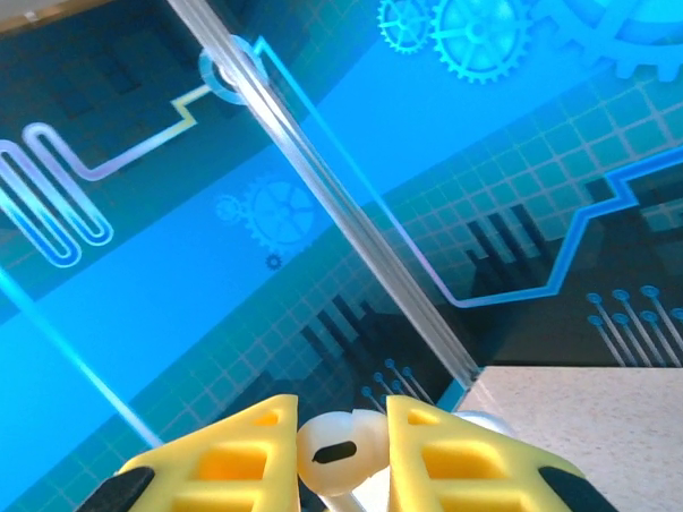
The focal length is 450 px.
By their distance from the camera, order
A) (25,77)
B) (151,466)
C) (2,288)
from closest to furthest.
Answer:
(151,466)
(2,288)
(25,77)

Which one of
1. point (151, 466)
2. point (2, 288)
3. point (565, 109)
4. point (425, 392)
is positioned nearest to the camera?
point (151, 466)

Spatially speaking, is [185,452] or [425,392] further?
[425,392]

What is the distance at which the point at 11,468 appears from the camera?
0.56 m

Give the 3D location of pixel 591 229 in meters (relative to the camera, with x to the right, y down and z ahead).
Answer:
(0.322, -0.034, 0.570)

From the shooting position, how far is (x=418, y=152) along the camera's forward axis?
68.7 centimetres

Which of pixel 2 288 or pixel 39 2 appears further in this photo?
pixel 39 2

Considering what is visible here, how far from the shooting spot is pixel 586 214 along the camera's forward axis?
0.56 m

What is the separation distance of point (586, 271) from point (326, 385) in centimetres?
45.9

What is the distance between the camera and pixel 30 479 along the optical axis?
0.57m

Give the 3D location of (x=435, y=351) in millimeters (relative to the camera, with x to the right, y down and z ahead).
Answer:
(194, 197, 917)

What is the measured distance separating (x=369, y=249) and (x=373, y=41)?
15.17 inches

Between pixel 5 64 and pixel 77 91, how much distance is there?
95mm

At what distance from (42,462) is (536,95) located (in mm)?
780

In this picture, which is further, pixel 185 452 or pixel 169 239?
pixel 169 239

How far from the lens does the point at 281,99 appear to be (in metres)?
0.82

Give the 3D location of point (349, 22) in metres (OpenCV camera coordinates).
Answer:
(0.011, -0.333, 0.627)

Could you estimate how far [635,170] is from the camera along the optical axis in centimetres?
49.3

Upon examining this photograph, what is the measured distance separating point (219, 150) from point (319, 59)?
23.5 cm

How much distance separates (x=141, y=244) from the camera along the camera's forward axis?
2.267 ft

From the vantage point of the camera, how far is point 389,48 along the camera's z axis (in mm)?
611

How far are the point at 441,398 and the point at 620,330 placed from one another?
0.39 m

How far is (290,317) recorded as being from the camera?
78.8 centimetres
